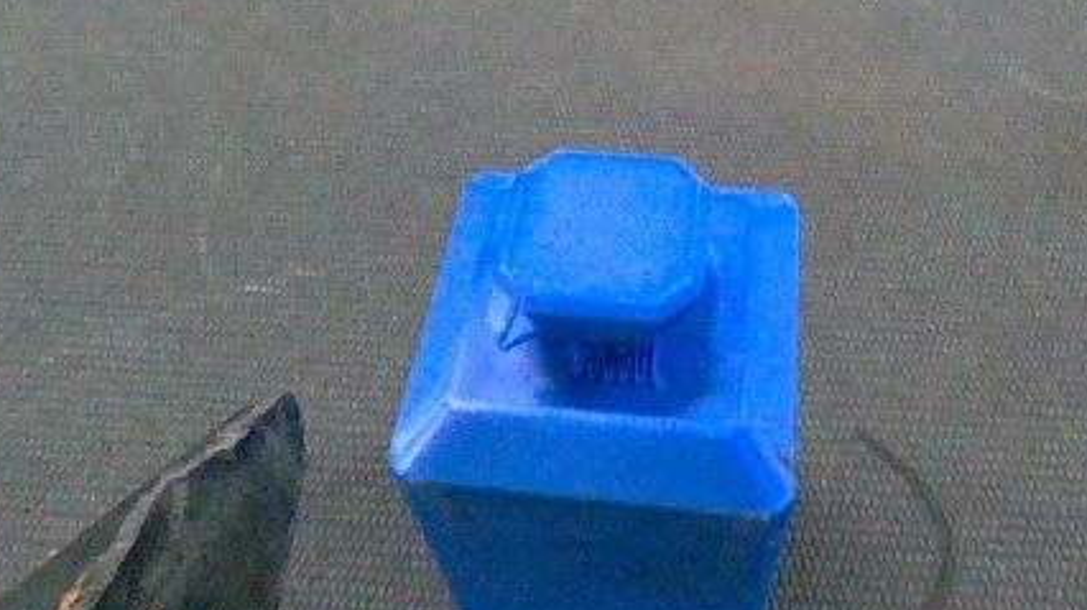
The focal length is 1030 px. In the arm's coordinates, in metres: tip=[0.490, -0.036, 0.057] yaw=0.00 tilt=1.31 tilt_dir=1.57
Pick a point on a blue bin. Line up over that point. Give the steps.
Blue bin: pixel (595, 447)
Going straight down, the gripper lands at: (718, 540)
Offset right in the picture ≈ -0.013 m
Offset up in the picture ≈ 0.007 m
Picture right, in the arm's axes = (cos(yaw), sin(yaw)) = (cos(0.00), sin(0.00)) = (1.000, 0.000)
Picture up, in the arm's axes = (-sin(yaw), cos(yaw)) = (0.000, 1.000)
Move = offset right × picture right + offset up × picture up = -0.013 × (1.000, 0.000) + 0.007 × (0.000, 1.000) = (-0.013, 0.007) m
Goal = tip + move = (0.490, -0.036) + (-0.013, 0.007) = (0.477, -0.029) m
Length of the move = √((-0.013)² + 0.007²) = 0.015 m
Already lined up (within 0.02 m)? 0.015 < 0.02, so yes
